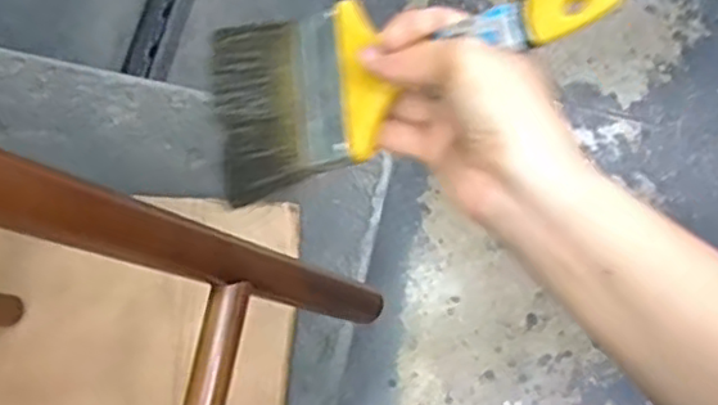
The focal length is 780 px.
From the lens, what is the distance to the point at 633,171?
1.468 m

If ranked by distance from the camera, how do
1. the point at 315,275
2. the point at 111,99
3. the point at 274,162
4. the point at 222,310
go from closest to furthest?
the point at 274,162, the point at 222,310, the point at 315,275, the point at 111,99

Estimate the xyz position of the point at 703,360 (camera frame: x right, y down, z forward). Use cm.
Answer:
(15.5, 7.1, 34.3)

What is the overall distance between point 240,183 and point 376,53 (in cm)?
11.3

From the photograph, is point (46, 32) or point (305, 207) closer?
point (305, 207)

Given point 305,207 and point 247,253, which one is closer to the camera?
point 247,253

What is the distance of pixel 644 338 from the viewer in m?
0.353

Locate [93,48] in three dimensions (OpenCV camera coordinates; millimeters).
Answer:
(-511, -296, 1536)

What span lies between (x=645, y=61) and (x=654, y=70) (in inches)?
0.99

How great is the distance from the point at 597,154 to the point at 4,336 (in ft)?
3.485

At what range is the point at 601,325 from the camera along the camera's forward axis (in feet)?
1.195

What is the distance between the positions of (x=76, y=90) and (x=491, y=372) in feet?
2.678

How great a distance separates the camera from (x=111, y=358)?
961 millimetres

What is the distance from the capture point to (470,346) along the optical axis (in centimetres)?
137.9

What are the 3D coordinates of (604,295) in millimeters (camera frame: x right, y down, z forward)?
(113, 42, 353)

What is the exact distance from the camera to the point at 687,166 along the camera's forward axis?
144.8cm

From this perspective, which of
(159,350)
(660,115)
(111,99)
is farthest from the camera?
(660,115)

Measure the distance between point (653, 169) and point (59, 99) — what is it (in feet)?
3.406

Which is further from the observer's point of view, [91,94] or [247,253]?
[91,94]

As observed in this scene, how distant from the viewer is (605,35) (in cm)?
153.3

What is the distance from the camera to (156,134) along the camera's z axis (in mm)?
1051

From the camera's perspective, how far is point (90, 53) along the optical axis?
1525 millimetres

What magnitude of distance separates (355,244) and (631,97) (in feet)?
2.509
